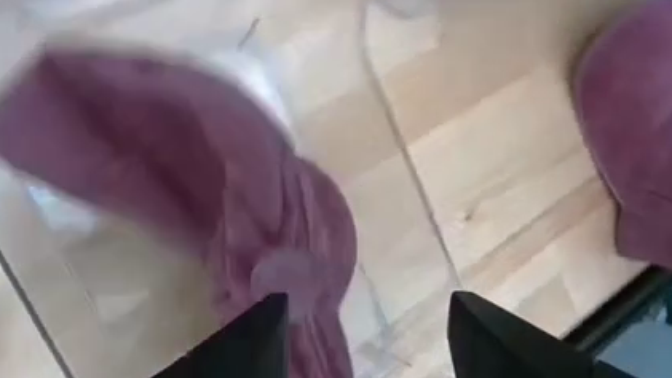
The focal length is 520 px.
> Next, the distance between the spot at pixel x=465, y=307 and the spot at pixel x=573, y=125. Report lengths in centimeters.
34.7
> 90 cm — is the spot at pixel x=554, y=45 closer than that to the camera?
Yes.
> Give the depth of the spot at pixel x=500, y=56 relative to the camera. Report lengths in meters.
0.375
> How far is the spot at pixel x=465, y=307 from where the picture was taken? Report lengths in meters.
0.096
